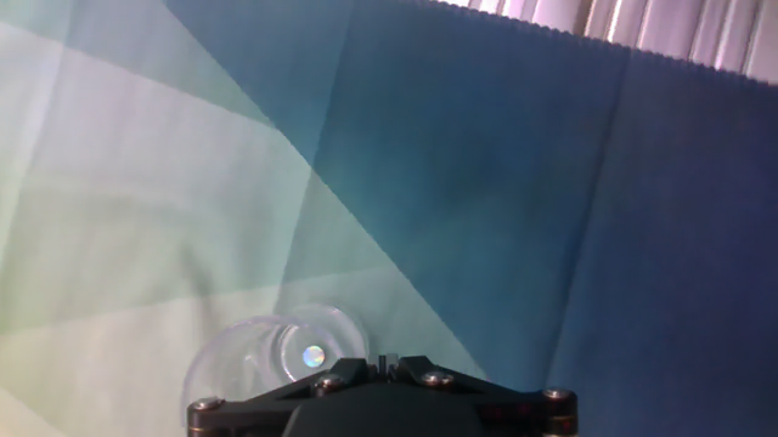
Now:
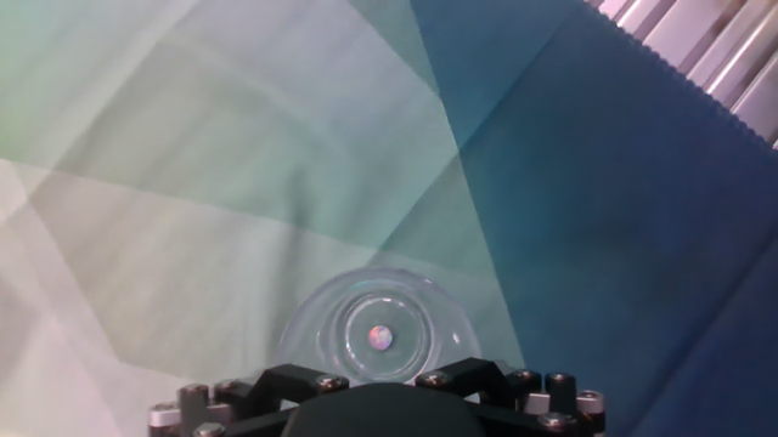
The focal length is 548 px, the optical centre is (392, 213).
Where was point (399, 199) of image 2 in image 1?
[280, 232]
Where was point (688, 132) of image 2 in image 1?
[503, 60]
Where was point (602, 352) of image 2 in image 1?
[506, 286]
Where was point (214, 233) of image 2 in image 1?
[137, 332]
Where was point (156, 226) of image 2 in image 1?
[87, 347]
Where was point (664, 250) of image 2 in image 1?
[523, 173]
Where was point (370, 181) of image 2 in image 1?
[248, 228]
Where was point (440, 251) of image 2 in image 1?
[334, 261]
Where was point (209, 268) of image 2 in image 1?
[147, 363]
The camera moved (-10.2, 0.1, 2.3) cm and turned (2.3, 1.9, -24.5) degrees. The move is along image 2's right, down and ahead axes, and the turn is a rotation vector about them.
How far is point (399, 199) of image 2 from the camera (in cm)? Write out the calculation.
Same point in image 1: (280, 232)
Lens distortion: small
Corrected for the turn = (280, 232) rotated by (-2.3, -1.9, 24.5) degrees = (259, 201)
Disparity in x = 259 − 399 = -140 px
Pixels from centre = 259 − 392 = -133 px
Depth = (focal length × move right − pixels from centre × move ahead) / disparity = (548 × (-10.2) − (-133) × 2.3) / (-140) = (-5589.6 − (-305.9)) / (-140) = -5283.7 / (-140) = 37.7 cm
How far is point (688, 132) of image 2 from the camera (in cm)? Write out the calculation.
Same point in image 1: (503, 60)
Lens distortion: small
Corrected for the turn = (503, 60) rotated by (-2.3, -1.9, 24.5) degrees = (532, 139)
Disparity in x = 532 − 688 = -156 px
Pixels from centre = 532 − 392 = 140 px
Depth = (focal length × move right − pixels from centre × move ahead) / disparity = (548 × (-10.2) − 140 × 2.3) / (-156) = (-5589.6 − 322) / (-156) = -5911.6 / (-156) = 37.9 cm
